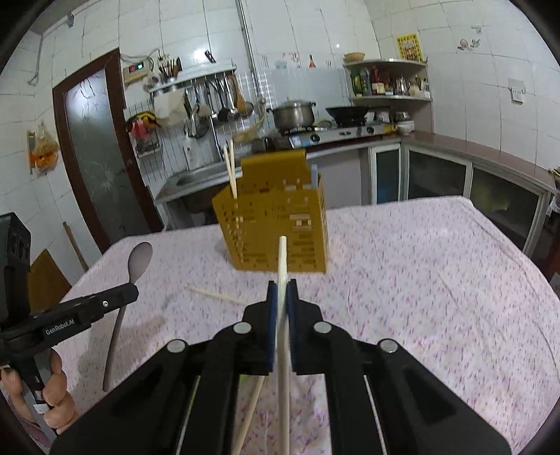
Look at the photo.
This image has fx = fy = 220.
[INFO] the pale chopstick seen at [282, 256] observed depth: 5 in.
